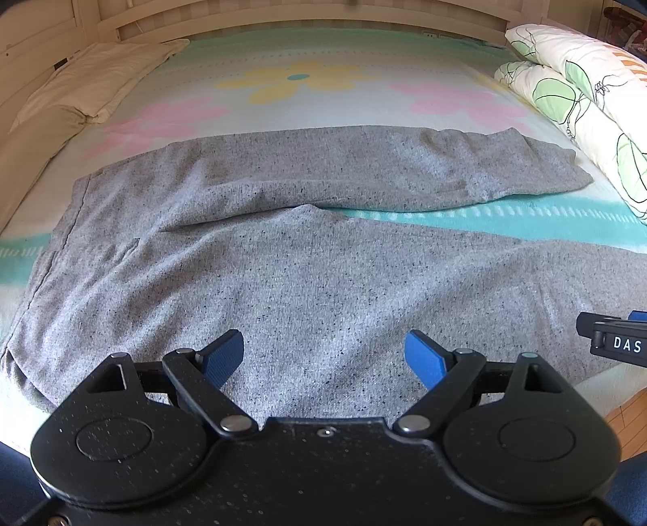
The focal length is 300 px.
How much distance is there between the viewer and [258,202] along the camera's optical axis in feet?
0.927

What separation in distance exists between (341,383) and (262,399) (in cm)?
5.5

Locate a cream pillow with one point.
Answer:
[93,77]

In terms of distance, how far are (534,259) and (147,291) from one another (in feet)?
1.219

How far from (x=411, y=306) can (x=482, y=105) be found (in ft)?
1.708

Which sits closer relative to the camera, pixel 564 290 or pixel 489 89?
pixel 564 290

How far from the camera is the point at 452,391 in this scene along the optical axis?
0.240 feet

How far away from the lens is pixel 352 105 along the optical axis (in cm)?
46.9

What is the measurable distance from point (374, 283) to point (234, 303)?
117mm

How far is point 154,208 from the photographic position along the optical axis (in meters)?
0.296

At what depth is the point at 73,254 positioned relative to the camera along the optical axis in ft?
0.845

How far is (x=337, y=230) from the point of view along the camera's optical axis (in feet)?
0.910

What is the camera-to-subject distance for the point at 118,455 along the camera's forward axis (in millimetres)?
43

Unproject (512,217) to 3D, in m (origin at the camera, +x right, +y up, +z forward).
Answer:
(0.216, 0.063, 0.302)

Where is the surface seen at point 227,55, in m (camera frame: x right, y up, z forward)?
(-0.331, 0.717, 0.779)

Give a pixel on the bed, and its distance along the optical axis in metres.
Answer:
(324, 101), 0.485 metres

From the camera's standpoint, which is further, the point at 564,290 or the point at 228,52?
the point at 228,52

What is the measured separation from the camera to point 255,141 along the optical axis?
373mm

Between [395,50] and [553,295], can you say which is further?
[395,50]
